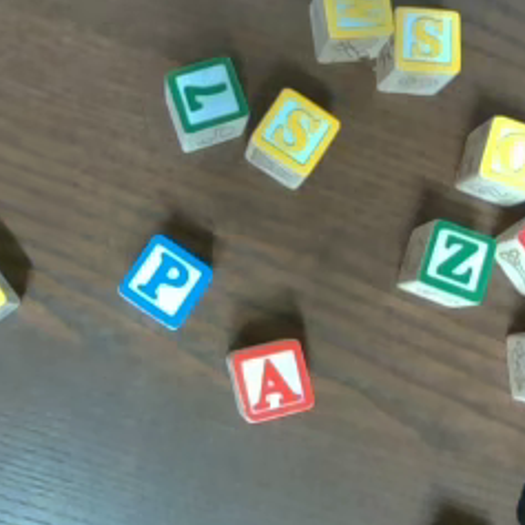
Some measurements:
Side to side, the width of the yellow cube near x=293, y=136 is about 3.0 cm.
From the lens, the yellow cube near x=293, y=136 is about 31.4 cm away.
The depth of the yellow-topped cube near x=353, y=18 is 32.3 cm.
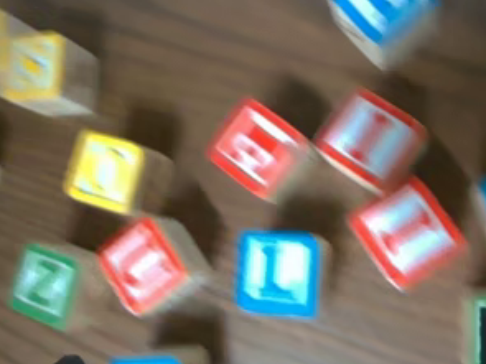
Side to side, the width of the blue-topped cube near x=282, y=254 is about 3.2 cm.
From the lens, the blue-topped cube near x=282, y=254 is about 20.6 cm away.
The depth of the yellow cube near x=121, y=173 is 22.8 cm.
